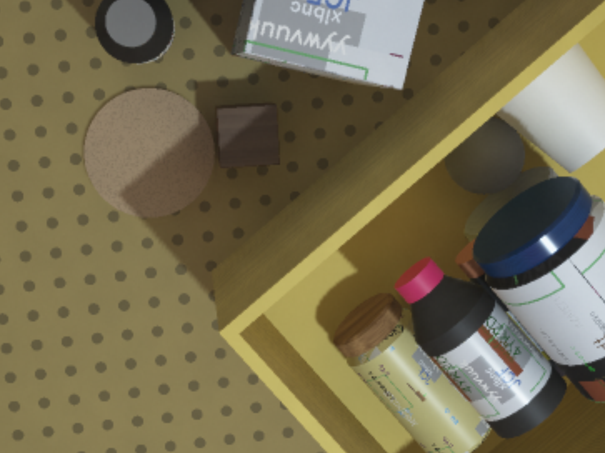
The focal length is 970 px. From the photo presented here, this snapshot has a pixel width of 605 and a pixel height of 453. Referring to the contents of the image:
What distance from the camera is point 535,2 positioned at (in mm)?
694

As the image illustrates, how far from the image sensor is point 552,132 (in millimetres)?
669

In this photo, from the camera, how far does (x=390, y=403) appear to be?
0.714 meters

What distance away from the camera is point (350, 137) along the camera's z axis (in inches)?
28.73

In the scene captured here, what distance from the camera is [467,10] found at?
2.377 feet

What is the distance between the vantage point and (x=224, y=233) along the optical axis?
0.731 m

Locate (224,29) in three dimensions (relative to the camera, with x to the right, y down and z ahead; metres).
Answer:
(-0.057, -0.145, 0.705)

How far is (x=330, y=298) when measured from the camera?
74.6 cm

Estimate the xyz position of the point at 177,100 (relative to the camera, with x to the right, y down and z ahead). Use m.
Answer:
(-0.092, -0.092, 0.706)

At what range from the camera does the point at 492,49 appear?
2.198 feet

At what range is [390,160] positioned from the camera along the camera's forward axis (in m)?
0.614
